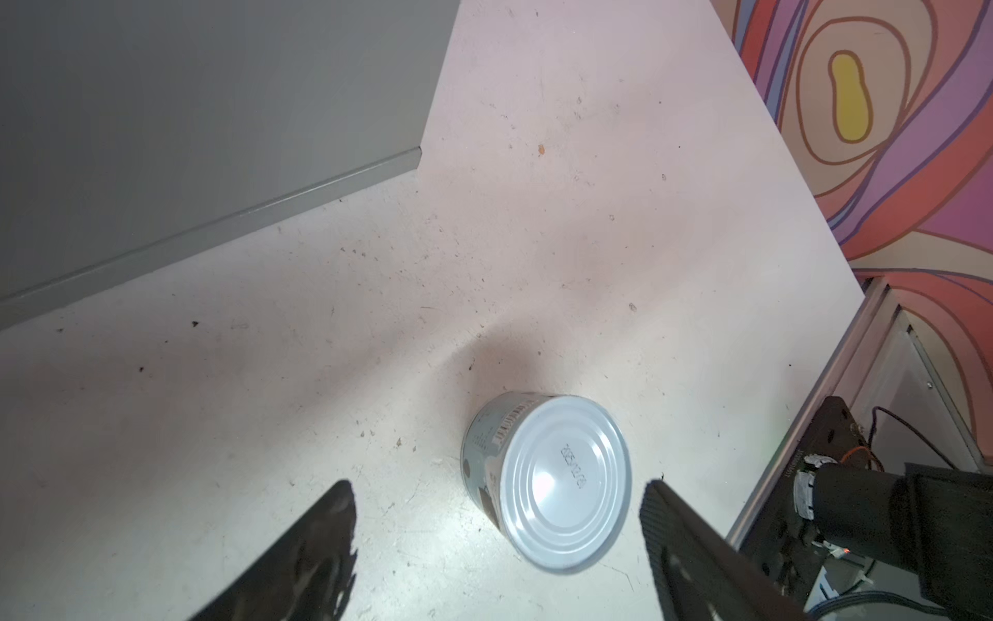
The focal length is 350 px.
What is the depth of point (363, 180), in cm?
20.4
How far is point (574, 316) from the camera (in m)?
0.256
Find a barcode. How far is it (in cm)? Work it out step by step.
Position in the image: (512, 417)
Edge pixels: (494, 443), (525, 401)
Size in pixels = sqrt((525 - 494)^2 + (443 - 401)^2) = 52 px
Physical size ≈ 2.5 cm
Distance = focal length * physical size / size in pixels = 350 * 2.5 / 52 = 16.8 cm
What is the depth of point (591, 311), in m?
0.262
